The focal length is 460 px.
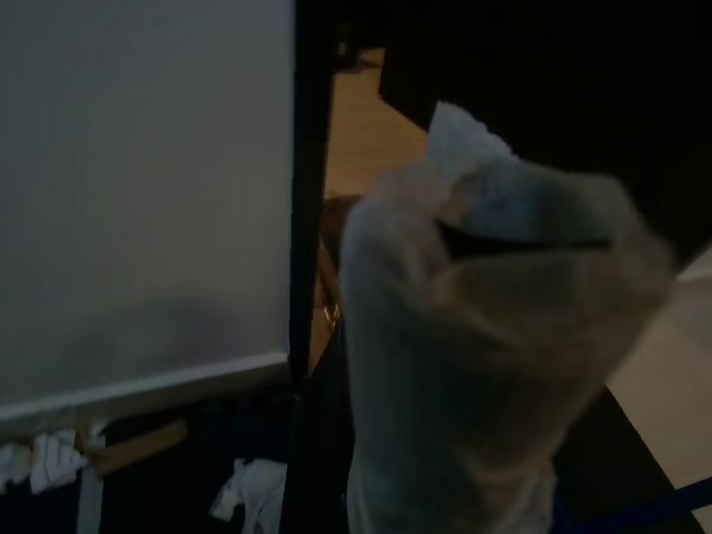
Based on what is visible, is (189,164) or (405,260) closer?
(405,260)

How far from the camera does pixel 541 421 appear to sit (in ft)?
0.207

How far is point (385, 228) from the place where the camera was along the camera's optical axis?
79 mm

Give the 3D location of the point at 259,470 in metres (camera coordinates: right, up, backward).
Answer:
(-0.145, -0.300, -0.657)

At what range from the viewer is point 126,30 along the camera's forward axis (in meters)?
0.293

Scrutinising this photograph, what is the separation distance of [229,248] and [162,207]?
8.7cm

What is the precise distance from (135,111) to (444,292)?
1.112 ft

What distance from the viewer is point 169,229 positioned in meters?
0.439

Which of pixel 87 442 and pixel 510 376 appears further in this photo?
pixel 87 442

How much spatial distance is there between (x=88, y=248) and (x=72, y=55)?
194 millimetres

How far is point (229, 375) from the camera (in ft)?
2.257

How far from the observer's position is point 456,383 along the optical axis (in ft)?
0.201

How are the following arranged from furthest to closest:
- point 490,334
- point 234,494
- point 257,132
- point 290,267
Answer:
point 234,494
point 290,267
point 257,132
point 490,334

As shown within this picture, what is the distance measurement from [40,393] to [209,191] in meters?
0.418

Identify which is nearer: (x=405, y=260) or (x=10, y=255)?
(x=405, y=260)

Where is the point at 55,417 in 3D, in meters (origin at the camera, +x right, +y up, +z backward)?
(-0.429, -0.217, -0.634)

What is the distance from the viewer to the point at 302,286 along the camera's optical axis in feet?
1.857

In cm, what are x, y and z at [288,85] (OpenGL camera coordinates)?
(-5.5, 14.0, -35.4)

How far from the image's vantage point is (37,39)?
0.284m

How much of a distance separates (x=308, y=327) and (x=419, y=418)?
0.603 m

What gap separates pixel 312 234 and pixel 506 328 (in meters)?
0.418

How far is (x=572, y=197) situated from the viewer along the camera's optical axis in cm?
7.3

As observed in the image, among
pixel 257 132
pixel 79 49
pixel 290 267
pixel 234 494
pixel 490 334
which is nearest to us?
pixel 490 334
